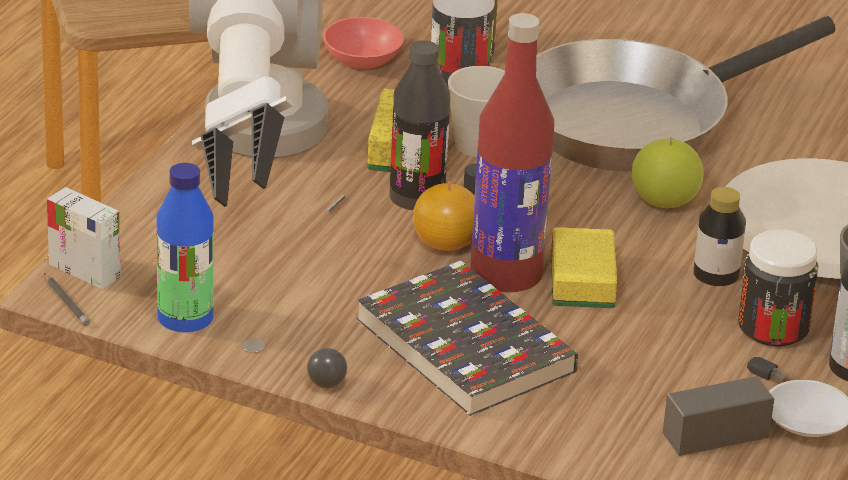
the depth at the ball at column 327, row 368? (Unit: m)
2.80 m
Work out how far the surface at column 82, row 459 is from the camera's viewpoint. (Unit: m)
3.94 m
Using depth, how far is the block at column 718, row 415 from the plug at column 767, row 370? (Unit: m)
0.14 m
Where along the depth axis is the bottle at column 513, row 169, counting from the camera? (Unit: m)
2.90 m
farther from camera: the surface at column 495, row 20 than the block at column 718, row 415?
yes
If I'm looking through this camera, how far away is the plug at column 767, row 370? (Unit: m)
2.86 m
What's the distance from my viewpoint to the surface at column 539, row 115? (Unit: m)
2.88 m
